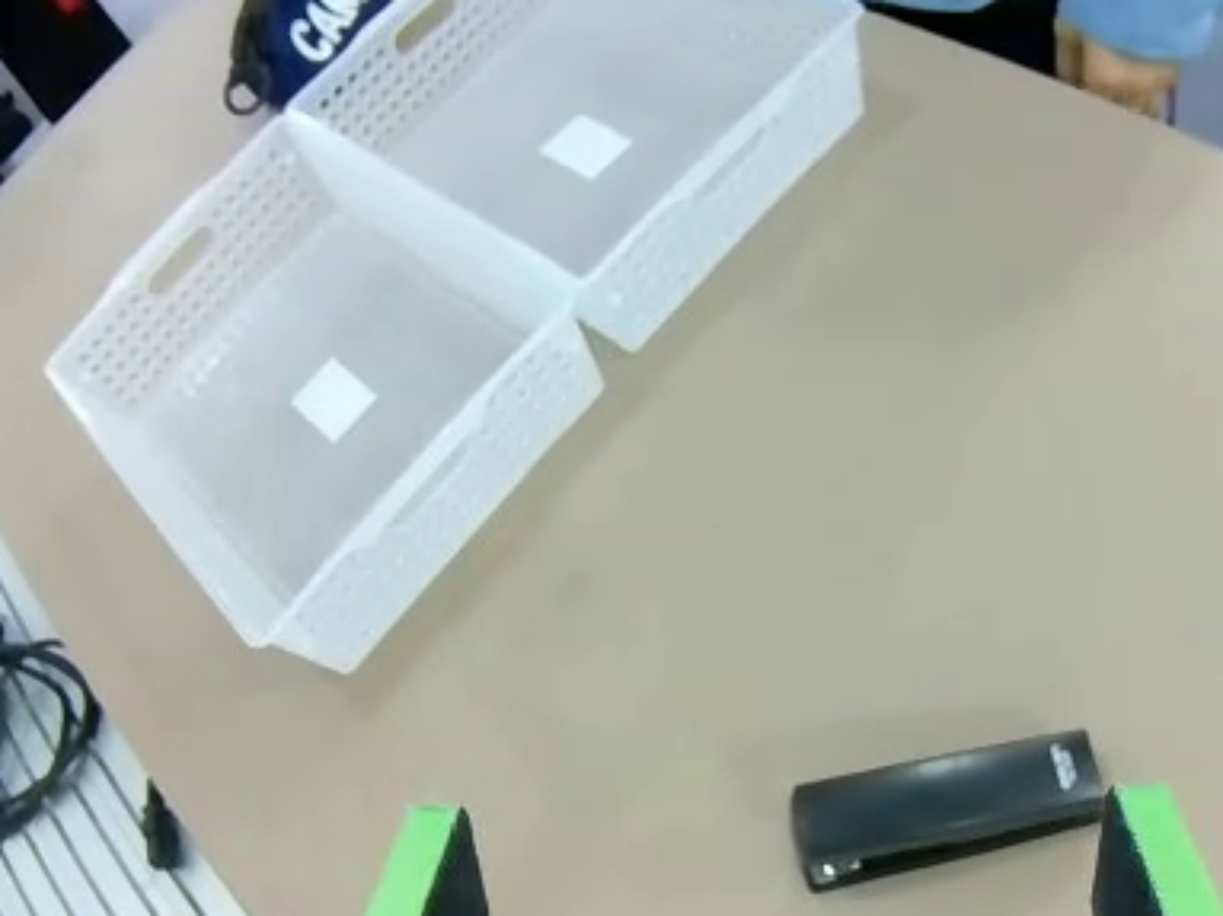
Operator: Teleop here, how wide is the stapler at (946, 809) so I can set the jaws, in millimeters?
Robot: 38 mm.
